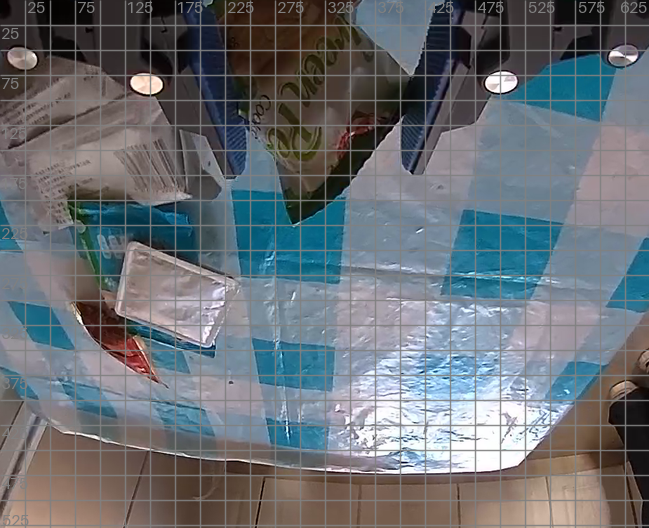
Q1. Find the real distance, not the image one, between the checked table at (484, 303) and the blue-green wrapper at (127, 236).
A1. About 201 mm apart.

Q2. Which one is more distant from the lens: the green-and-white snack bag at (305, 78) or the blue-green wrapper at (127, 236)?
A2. It would be the blue-green wrapper.

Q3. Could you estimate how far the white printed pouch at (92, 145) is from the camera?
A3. 169 mm or so.

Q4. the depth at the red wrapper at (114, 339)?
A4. Around 254 mm.

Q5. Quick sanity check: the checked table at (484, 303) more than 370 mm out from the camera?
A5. No.

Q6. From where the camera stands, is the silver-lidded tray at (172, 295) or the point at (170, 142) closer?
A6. The point at (170, 142), by the look of it.

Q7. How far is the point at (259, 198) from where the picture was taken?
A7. Around 204 mm.

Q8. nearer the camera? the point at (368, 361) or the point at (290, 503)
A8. I'd say the point at (368, 361).

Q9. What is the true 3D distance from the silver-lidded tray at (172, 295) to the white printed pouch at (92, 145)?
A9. Looks like 91 mm.

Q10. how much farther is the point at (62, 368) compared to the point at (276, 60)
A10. About 250 mm.

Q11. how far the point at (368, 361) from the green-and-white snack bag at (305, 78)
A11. Somewhere around 215 mm.

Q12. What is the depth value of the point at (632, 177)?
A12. 169 mm, roughly.

